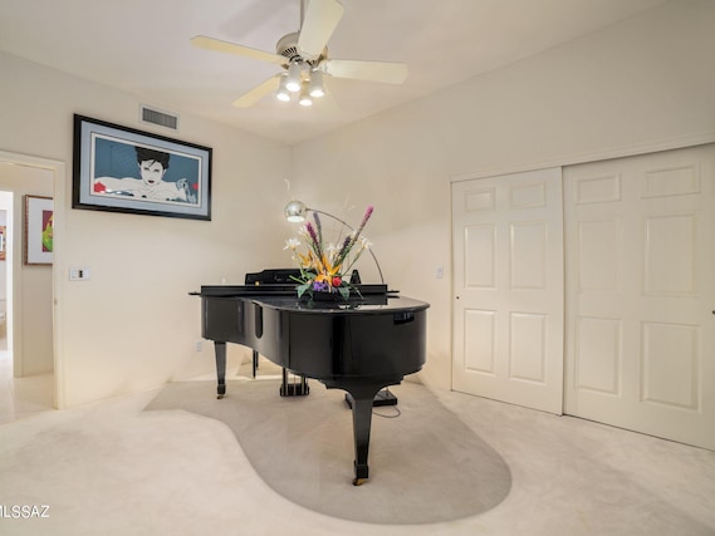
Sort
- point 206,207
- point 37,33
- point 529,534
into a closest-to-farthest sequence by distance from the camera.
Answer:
point 529,534 < point 37,33 < point 206,207

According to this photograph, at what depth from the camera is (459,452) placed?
2.24 metres

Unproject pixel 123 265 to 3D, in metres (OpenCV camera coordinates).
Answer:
(-2.15, -0.02, 3.19)

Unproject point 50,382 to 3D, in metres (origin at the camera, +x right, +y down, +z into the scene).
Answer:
(-3.10, 1.15, 3.48)

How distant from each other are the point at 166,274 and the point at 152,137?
4.35ft

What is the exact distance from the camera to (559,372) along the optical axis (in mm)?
2828

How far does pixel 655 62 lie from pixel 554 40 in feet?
2.15

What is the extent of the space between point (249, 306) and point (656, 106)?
302 centimetres

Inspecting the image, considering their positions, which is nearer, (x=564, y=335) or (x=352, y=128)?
(x=564, y=335)

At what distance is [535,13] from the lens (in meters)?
2.37

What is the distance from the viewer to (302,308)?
1939mm

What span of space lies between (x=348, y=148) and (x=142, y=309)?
8.96 feet

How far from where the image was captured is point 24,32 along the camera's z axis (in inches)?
91.6

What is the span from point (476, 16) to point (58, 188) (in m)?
3.38

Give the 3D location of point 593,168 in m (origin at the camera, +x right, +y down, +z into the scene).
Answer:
(1.72, -0.73, 2.71)

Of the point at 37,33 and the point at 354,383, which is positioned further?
the point at 37,33

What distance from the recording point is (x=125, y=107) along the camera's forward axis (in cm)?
316

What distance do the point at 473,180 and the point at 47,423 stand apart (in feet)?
12.8

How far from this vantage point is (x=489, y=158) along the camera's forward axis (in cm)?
314

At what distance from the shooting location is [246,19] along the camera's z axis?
2287mm

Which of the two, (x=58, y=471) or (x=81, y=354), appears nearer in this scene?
(x=58, y=471)

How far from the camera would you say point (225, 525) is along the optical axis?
155 centimetres

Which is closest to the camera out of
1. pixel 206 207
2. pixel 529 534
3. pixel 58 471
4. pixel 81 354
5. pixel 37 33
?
pixel 529 534
